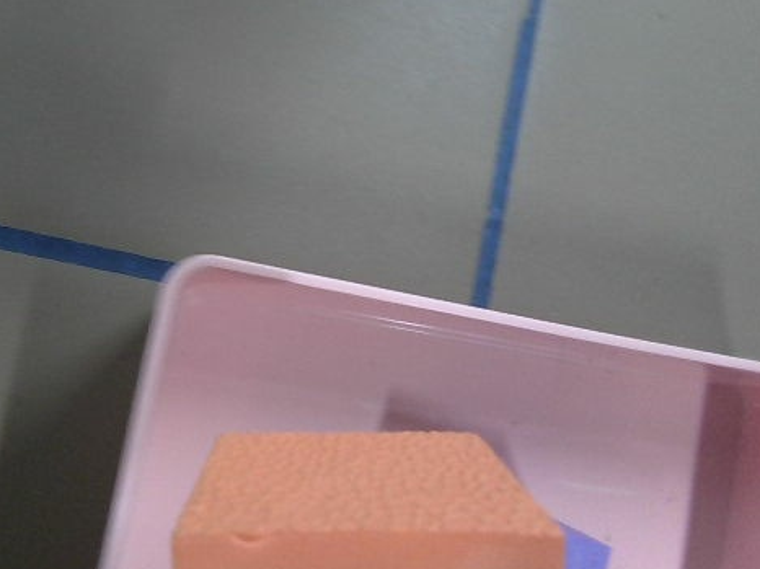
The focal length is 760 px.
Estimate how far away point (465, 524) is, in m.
0.101
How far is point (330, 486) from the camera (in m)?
0.112
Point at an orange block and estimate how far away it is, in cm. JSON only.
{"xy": [364, 535], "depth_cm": 9.9}
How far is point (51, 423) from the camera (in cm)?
32.8
